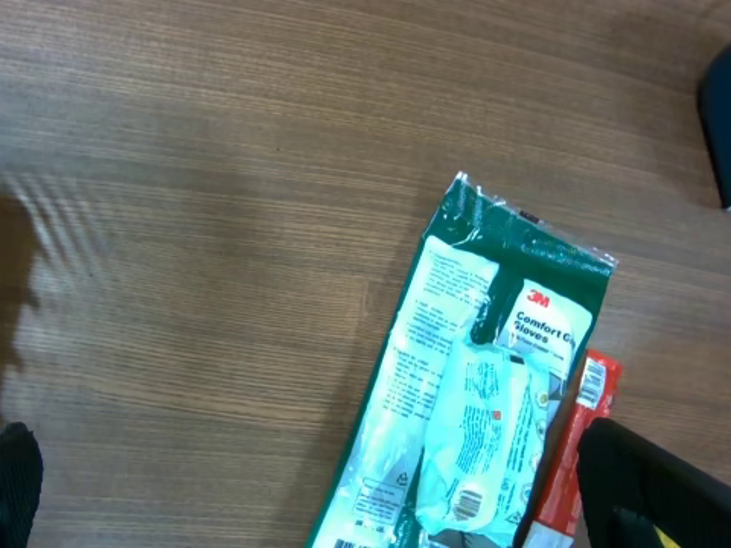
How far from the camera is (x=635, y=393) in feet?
1.21

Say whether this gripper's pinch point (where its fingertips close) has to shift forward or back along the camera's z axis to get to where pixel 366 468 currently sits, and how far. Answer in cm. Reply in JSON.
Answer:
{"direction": "forward", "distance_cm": 20.0}

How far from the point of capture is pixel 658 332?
377 millimetres

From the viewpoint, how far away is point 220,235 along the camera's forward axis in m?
0.31

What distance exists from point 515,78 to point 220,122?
0.701 ft

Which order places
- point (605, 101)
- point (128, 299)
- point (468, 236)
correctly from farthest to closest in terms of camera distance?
point (605, 101), point (468, 236), point (128, 299)

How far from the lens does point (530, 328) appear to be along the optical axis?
1.104 feet

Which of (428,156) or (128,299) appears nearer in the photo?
(128,299)

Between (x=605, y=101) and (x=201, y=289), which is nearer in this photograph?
(x=201, y=289)

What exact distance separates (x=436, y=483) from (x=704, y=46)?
1.287 feet

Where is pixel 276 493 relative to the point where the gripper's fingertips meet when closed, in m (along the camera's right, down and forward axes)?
(-0.046, 0.103, 0.208)

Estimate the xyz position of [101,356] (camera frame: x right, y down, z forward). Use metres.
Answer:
(-0.160, 0.050, 0.285)

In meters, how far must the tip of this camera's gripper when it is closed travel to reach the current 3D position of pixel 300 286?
0.23

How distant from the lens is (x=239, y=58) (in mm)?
321

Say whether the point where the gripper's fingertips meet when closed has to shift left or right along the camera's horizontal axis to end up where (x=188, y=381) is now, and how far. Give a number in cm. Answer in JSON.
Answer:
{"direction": "left", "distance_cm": 10.0}

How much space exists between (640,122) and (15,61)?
0.44 meters

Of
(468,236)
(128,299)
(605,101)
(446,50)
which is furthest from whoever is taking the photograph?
(605,101)

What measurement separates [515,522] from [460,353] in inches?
4.06

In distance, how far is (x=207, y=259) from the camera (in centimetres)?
30.5

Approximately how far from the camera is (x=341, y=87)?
33.6cm

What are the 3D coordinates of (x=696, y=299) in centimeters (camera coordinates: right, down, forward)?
(24.5, 1.9, 38.8)

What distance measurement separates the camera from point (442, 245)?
0.33 metres

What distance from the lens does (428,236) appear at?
330mm

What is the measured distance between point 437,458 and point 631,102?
0.30m

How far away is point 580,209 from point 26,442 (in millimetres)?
368

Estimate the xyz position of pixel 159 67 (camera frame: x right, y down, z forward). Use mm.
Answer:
(-133, -133, 308)
